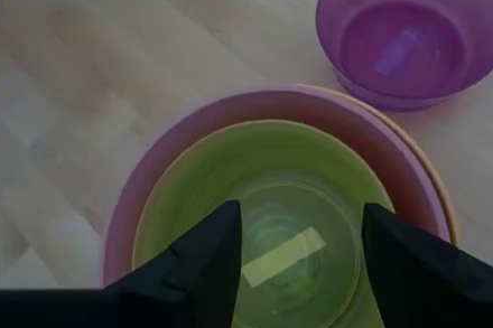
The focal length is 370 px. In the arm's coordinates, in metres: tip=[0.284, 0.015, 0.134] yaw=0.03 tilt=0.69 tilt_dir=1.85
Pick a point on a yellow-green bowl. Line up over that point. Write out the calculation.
Yellow-green bowl: at (261, 228)
Spot straight below the gripper: (315, 241)
Offset right in the picture ≈ -0.027 m
Offset up in the picture ≈ 0.007 m
Picture right, in the arm's axes = (cos(yaw), sin(yaw)) = (cos(0.03), sin(0.03)) = (1.000, 0.030)
Picture up, in the arm's axes = (-sin(yaw), cos(yaw)) = (-0.030, 1.000)
Move = offset right × picture right + offset up × picture up = -0.027 × (1.000, 0.030) + 0.007 × (-0.030, 1.000) = (-0.027, 0.006) m
Target = tip + move = (0.284, 0.015) + (-0.027, 0.006) = (0.257, 0.021) m
Length of the move = √((-0.027)² + 0.006²) = 0.028 m
Already lined up (within 0.02 m)? 0.028 ≥ 0.02, so no
